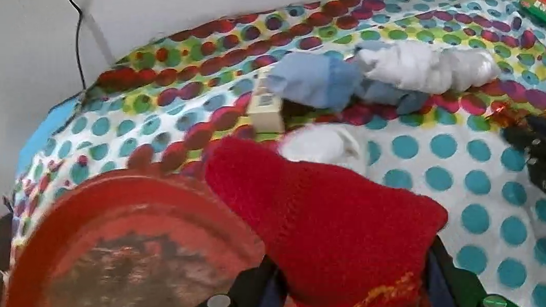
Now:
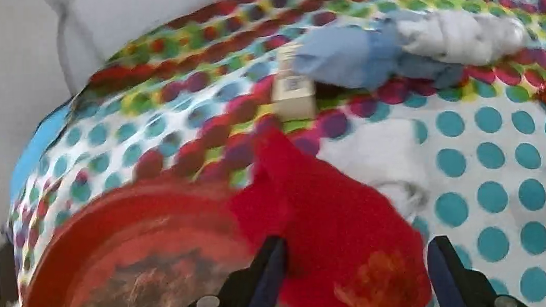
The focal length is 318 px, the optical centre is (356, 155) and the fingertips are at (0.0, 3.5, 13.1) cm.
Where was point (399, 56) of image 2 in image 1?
[361, 81]
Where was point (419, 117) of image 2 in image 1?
[376, 138]
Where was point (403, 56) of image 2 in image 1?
[366, 82]
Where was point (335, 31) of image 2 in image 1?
[303, 57]
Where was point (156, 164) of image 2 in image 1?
[145, 158]
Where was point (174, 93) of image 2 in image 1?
[170, 99]
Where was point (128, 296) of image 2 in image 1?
[105, 266]
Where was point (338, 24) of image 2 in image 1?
[322, 49]
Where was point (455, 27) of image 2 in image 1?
[410, 57]
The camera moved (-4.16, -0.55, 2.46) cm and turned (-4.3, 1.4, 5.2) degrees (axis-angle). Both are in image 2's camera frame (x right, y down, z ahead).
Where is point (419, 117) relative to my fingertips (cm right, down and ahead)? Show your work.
Same point in image 1: (376, 138)
Lens distortion: small
Corrected for the turn = (376, 138) rotated by (4.3, -1.4, -5.2) degrees = (366, 113)
Shift in x = 366 - 419 = -53 px
Pixels from centre = 366 - 356 = 10 px
Depth = (focal length * move right - pixels from centre * move ahead) / shift = (318 * (-4.16) - 10 * 2.46) / (-53) = (-1322.88 - 24.6) / (-53) = -1347.48 / (-53) = 25.4 cm
Right of the camera = (x - centre x) * depth / focal length = (419 - 356) * 25.4 / 318 = 5.0 cm
Down from the camera = (y - centre y) * depth / focal length = (117 - 155) * 25.4 / 318 = -3.0 cm
From the fingertips = (right, down, depth) - fingertips = (5.0, -3.0, 25.4) - (0.0, 3.5, 13.1) = (5.0, -6.5, 12.3) cm
Between the fingers? no
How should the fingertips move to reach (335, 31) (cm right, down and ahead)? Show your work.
Same point in image 1: (303, 57)
Lens distortion: small
Corrected for the turn = (303, 57) rotated by (4.3, -1.4, -5.2) degrees = (283, 35)
Shift in x = 283 - 335 = -52 px
Pixels from centre = 283 - 356 = -73 px
Depth = (focal length * move right - pixels from centre * move ahead) / shift = (318 * (-4.16) - (-73) * 2.46) / (-52) = (-1322.88 - (-179.58)) / (-52) = -1143.3 / (-52) = 22.0 cm
Right of the camera: about -1.6 cm
Down from the camera: about -9.0 cm
From the fingertips = (right, down, depth) - fingertips = (-1.6, -9.0, 22.0) - (0.0, 3.5, 13.1) = (-1.6, -12.5, 8.9) cm
Between the fingers? no
